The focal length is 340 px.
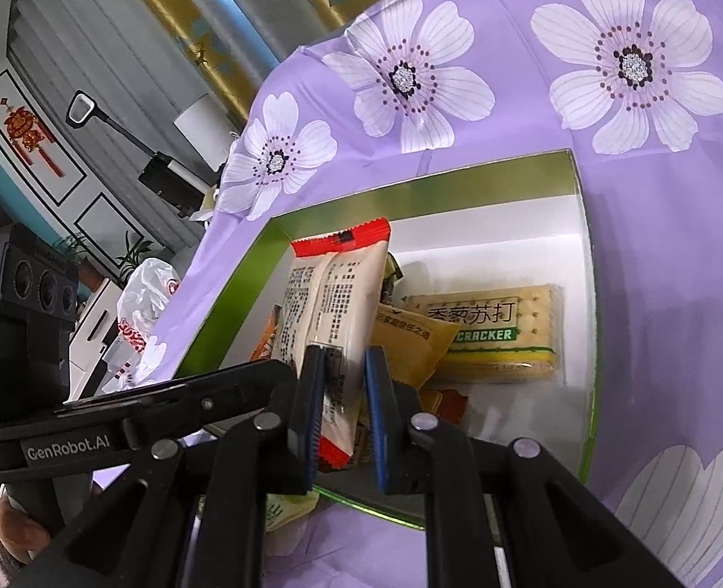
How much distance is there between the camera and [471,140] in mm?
379

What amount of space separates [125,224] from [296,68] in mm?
2192

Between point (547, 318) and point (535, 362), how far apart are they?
0.028 m

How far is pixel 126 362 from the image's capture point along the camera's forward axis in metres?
0.781

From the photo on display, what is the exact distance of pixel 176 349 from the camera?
1.288ft

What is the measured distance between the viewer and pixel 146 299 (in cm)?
73.7

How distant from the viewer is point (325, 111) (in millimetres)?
473

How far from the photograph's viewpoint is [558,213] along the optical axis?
0.196 metres

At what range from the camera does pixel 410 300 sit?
230 millimetres

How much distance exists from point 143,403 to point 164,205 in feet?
6.866

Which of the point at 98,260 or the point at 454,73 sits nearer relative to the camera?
the point at 454,73

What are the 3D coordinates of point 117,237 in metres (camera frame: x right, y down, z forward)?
(-1.738, -0.377, 1.909)

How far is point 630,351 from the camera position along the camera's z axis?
0.139 meters

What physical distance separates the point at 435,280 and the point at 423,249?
3.6 centimetres

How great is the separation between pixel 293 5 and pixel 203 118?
481 mm

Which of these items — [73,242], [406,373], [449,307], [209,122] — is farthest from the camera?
[73,242]

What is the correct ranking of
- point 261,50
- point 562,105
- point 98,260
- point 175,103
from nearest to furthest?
point 562,105, point 261,50, point 175,103, point 98,260

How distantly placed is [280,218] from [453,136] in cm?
26.1

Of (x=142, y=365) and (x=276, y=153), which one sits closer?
(x=142, y=365)

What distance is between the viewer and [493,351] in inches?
6.80

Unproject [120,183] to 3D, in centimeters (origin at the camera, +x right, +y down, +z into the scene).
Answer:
(-158.2, -70.6, 170.2)

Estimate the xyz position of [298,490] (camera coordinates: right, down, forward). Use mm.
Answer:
(-13, 44, 64)

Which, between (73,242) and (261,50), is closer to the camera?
(261,50)
